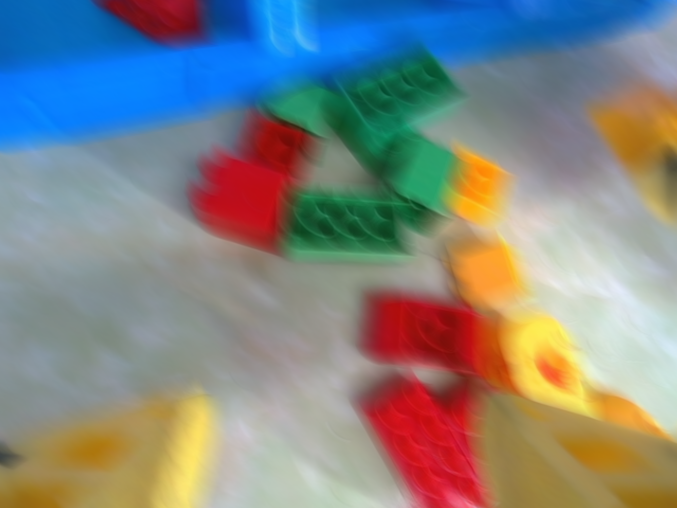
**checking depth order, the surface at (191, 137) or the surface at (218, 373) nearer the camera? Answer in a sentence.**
In the comparison between the surface at (191, 137) and the surface at (218, 373), the closer to the camera is the surface at (218, 373).

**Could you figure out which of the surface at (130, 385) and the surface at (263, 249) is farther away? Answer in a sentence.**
Between the surface at (130, 385) and the surface at (263, 249), the more distant from the lens is the surface at (263, 249).

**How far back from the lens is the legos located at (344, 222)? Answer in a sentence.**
In this image, the depth of the legos located at (344, 222) is roughly 22.4 centimeters.

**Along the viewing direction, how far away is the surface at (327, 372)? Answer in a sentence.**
The surface at (327, 372) sits 21.4 centimeters from the camera.

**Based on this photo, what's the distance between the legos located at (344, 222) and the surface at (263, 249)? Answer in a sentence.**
The legos located at (344, 222) and the surface at (263, 249) are 4.6 centimeters apart.

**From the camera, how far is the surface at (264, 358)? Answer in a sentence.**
From where the picture was taken, the surface at (264, 358) is about 20.9 centimeters away.

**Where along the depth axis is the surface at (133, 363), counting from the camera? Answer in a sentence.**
The surface at (133, 363) sits 19.5 centimeters from the camera.

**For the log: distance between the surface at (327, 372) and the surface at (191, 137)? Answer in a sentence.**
Between the surface at (327, 372) and the surface at (191, 137), the distance is 15.1 centimeters.

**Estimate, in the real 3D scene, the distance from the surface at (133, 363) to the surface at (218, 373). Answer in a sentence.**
The actual distance between the surface at (133, 363) and the surface at (218, 373) is close to 3.9 centimeters.

